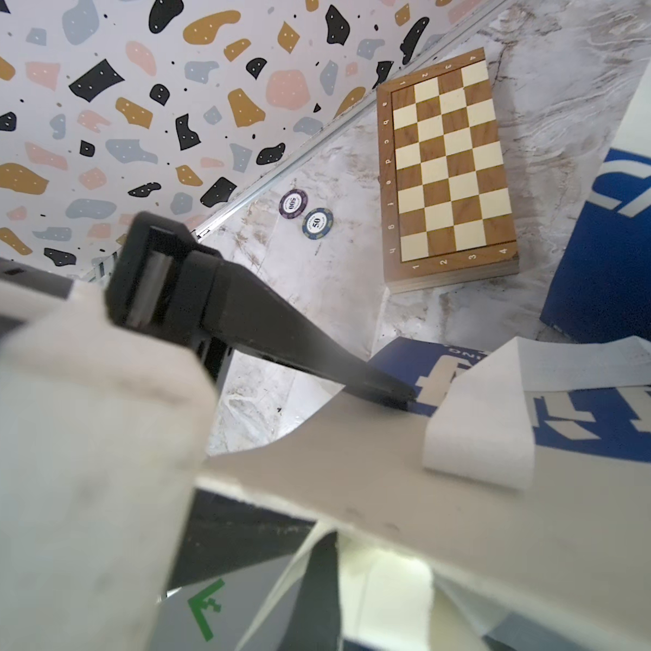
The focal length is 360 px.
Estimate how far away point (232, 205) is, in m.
0.54
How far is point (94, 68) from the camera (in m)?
0.40
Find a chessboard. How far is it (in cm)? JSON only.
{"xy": [447, 222], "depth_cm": 34.3}
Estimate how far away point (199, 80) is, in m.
0.45
